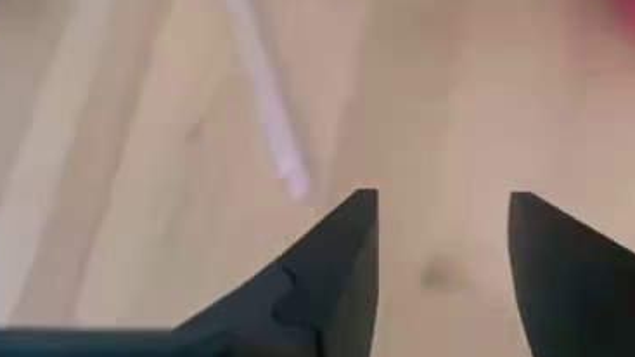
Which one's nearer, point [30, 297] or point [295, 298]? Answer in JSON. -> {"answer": "point [295, 298]"}
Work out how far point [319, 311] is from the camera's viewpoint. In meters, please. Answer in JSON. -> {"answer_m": 0.064}
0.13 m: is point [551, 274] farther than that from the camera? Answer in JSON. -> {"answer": false}
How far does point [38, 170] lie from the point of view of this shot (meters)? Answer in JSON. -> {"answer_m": 0.261}
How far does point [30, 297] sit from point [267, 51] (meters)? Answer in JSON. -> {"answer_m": 0.142}
